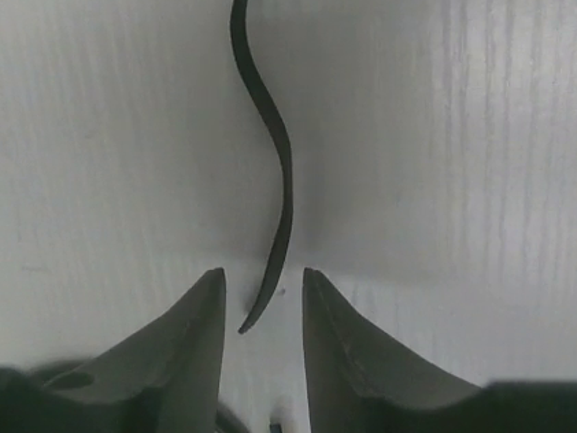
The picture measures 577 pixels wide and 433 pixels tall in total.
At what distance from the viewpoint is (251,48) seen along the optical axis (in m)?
0.14

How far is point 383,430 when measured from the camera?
0.152 feet

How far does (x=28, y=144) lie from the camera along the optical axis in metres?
0.16

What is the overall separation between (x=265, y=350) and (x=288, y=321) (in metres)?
0.01

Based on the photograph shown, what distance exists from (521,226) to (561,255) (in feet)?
0.05

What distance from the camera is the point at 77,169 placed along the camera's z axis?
0.16 meters

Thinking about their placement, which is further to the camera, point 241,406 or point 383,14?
point 241,406

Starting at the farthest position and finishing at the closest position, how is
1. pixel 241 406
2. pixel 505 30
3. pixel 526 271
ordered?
pixel 241 406
pixel 526 271
pixel 505 30

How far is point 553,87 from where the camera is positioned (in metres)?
0.14

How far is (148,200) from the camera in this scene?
0.528 feet

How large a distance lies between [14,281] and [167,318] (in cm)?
10.4

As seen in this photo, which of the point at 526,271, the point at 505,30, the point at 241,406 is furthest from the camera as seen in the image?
the point at 241,406

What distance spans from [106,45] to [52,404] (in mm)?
127

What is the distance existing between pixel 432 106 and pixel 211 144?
61 mm

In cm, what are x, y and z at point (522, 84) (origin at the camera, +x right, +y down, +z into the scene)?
(5.8, -3.3, 13.5)

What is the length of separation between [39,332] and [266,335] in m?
0.08

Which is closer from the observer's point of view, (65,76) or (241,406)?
(65,76)

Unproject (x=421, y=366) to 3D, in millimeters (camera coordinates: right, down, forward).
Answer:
(20, 23, 83)

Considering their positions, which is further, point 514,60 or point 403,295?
point 403,295

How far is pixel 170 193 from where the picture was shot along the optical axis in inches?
6.27

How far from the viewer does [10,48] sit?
0.489ft

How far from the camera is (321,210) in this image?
15.5 centimetres

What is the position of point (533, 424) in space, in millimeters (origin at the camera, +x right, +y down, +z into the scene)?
(15, 13, 32)
